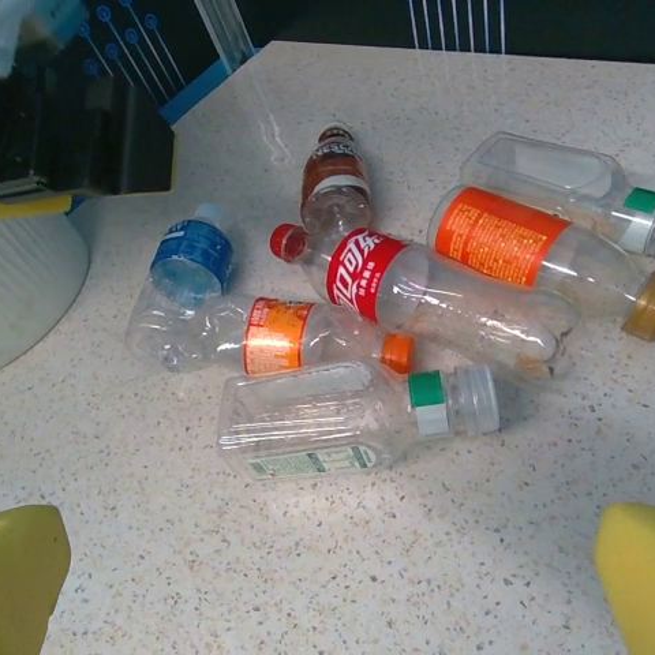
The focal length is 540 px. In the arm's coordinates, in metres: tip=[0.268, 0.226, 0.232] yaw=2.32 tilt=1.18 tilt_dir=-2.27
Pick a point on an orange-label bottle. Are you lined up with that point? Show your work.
Orange-label bottle: at (490, 232)
Going straight down, the gripper lands: below the picture
Error right in the picture ≈ 0.064 m
Error up in the picture ≈ 0.239 m
Picture right, in the arm's axes = (cos(yaw), sin(yaw)) = (cos(2.32), sin(2.32)) = (-0.681, 0.732)
Picture up, in the arm's axes = (-sin(yaw), cos(yaw)) = (-0.732, -0.681)
Move = error right · picture right + error up · picture up = 0.064 · (-0.681, 0.732) + 0.239 · (-0.732, -0.681) = (-0.219, -0.116) m
Target = tip + move = (0.268, 0.226) + (-0.219, -0.116) = (0.049, 0.110) m
Length of the move = √((-0.219)² + (-0.116)²) = 0.248 m
Lined up (within 0.02 m)? 0.248 ≥ 0.02, so no
